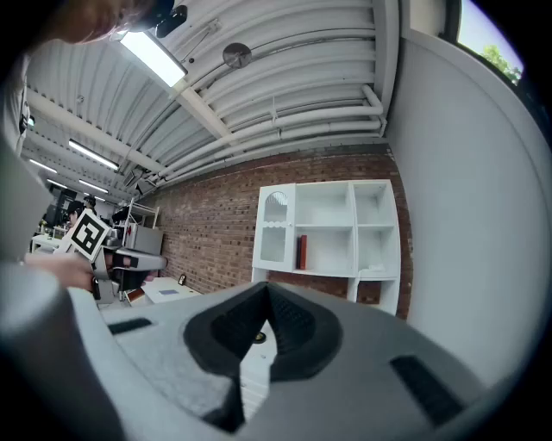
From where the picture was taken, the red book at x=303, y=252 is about 91.7 cm away.
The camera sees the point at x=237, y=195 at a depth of 155.1 cm.
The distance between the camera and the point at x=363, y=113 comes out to 78.9 cm.
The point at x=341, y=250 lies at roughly 97.4 cm from the camera.
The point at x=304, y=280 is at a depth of 106.6 cm.
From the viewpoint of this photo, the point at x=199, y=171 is 190.9 cm away.
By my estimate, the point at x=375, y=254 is 86.1 cm from the camera.
